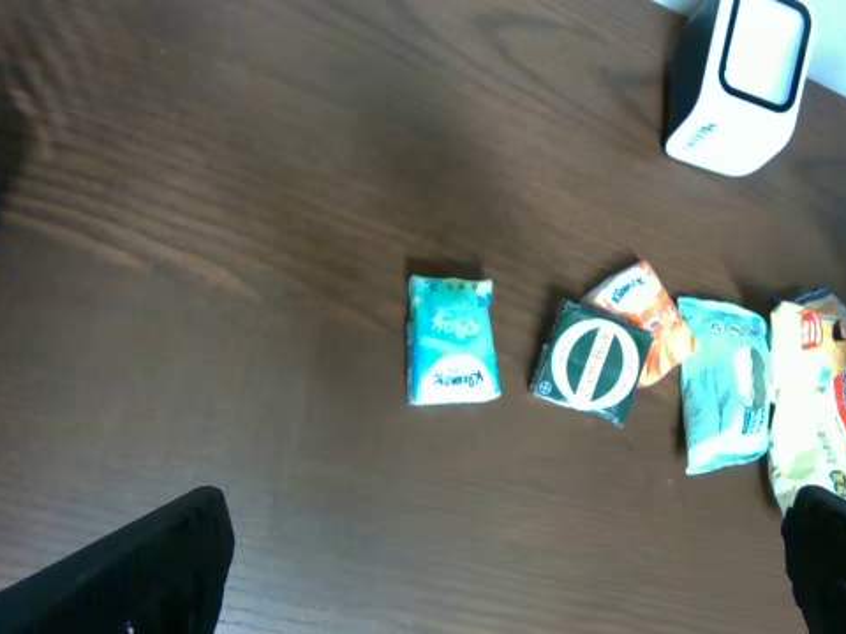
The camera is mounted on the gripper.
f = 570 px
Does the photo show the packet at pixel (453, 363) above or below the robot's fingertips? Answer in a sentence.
The packet at pixel (453, 363) appears above the robot's fingertips in the photo.

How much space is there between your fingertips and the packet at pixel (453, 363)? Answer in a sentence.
From the fingertips, the distance to the packet at pixel (453, 363) comes to 9.3 in.

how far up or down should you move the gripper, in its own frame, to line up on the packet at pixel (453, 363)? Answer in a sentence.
The gripper's vertical error to the packet at pixel (453, 363), expressed in its own frame, is 3.8 in down.

